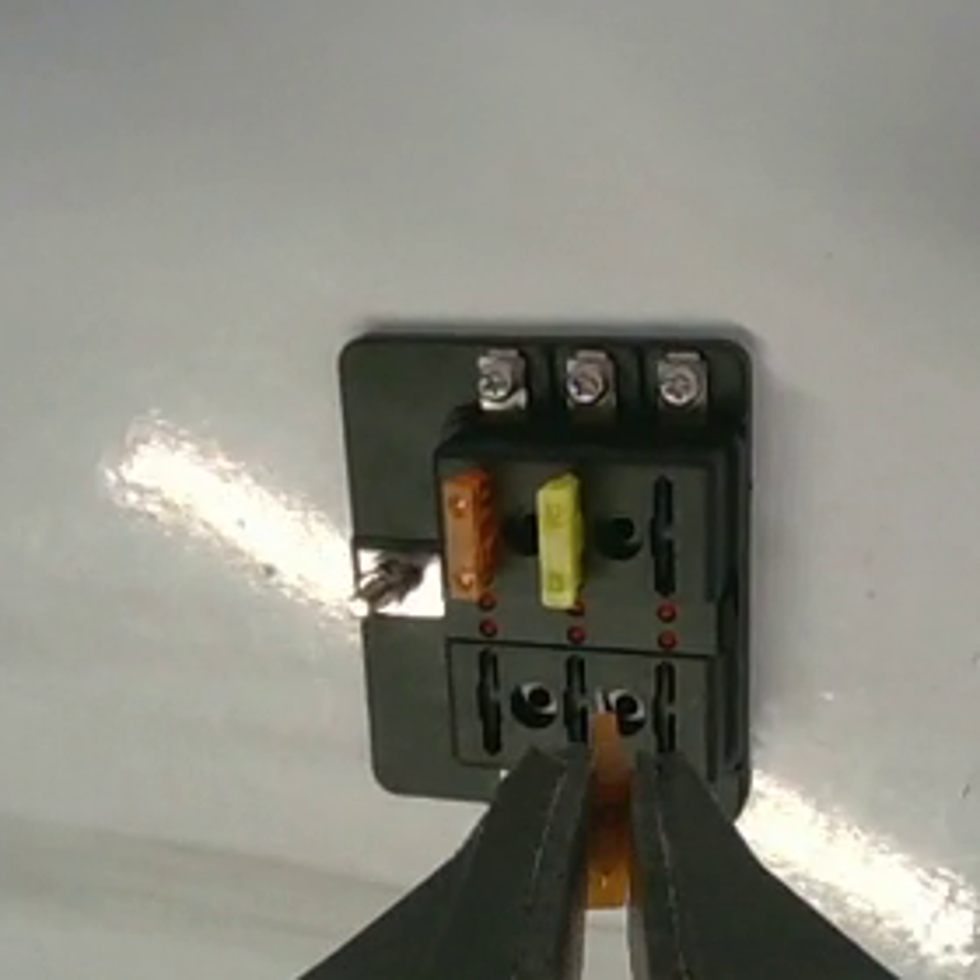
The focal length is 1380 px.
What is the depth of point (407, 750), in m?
0.26
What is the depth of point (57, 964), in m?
0.30
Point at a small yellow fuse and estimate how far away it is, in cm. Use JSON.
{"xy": [558, 498], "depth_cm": 20.5}
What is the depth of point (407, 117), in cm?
22.1
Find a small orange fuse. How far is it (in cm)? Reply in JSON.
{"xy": [470, 516], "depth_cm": 21.0}
